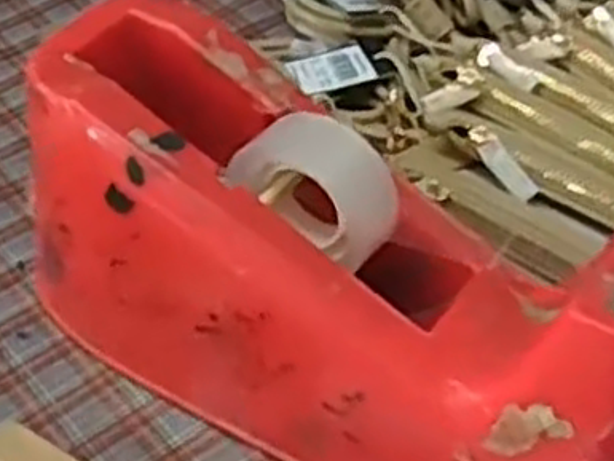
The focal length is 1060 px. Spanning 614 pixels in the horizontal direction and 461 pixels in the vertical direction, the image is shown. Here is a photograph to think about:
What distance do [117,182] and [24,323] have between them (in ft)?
0.316

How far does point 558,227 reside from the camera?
35.0cm

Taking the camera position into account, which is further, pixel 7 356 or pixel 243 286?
pixel 7 356

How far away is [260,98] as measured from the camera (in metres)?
0.321

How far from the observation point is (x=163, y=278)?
31.2 cm

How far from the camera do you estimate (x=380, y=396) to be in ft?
0.974

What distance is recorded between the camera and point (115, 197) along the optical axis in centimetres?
30.1

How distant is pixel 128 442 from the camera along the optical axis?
0.336 m

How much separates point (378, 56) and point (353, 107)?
0.023 meters

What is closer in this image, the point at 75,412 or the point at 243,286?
the point at 243,286

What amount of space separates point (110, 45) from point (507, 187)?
5.44 inches

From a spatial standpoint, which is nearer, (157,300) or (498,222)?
(157,300)

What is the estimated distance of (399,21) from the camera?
1.506 feet

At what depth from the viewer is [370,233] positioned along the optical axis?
0.300 meters

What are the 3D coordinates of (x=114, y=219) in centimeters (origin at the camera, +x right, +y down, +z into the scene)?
(-5.7, -0.3, 30.8)

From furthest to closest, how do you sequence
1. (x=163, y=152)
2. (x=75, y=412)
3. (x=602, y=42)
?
(x=602, y=42) → (x=75, y=412) → (x=163, y=152)

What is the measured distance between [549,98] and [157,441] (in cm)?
18.3

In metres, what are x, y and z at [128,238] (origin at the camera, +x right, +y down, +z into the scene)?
(-0.053, 0.002, 0.308)

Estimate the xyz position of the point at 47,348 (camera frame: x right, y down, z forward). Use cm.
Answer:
(-9.1, 4.1, 36.1)

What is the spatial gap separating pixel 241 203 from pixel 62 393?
103 millimetres

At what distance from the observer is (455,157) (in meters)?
0.377

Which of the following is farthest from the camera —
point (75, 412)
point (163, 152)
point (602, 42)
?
point (602, 42)

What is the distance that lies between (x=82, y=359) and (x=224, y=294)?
0.264 feet
